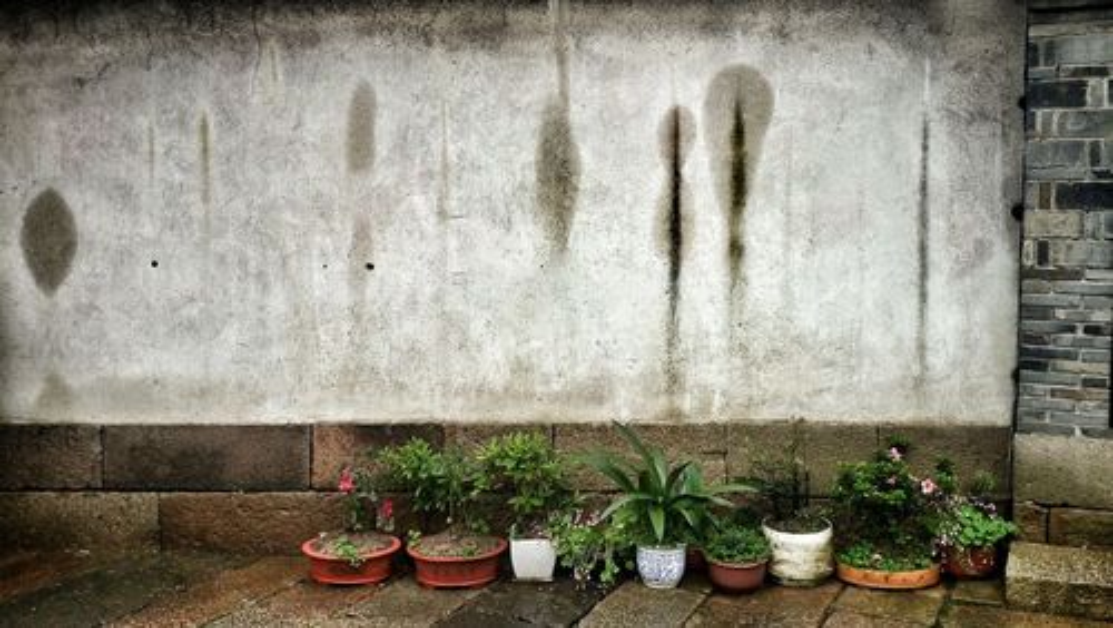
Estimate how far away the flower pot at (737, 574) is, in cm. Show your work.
Edges: (708, 571), (767, 572)
Actual size ≈ 30.9 cm
Apparent size = sqrt((767 - 708)^2 + (572 - 571)^2) = 59 px
Focal length ≈ 1080 px
Distance from the camera = focal length * actual size / apparent size = 1080 * 30.9 / 59 = 565.6 cm
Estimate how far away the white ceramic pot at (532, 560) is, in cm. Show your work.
Edges: (509, 560), (556, 560)
Actual size ≈ 25.2 cm
Apparent size = 556 - 509 = 47 px
Distance from the camera = focal length * actual size / apparent size = 1080 * 25.2 / 47 = 579.1 cm
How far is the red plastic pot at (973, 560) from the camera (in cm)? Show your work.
Edges: (943, 564), (996, 562)
Actual size ≈ 28.2 cm
Apparent size = sqrt((996 - 943)^2 + (564 - 562)^2) = 53 px
Distance from the camera = focal length * actual size / apparent size = 1080 * 28.2 / 53 = 574.6 cm
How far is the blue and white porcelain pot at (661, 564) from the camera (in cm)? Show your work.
Edges: (636, 566), (685, 566)
Actual size ≈ 25.6 cm
Apparent size = 685 - 636 = 49 px
Distance from the camera = focal length * actual size / apparent size = 1080 * 25.6 / 49 = 564.2 cm
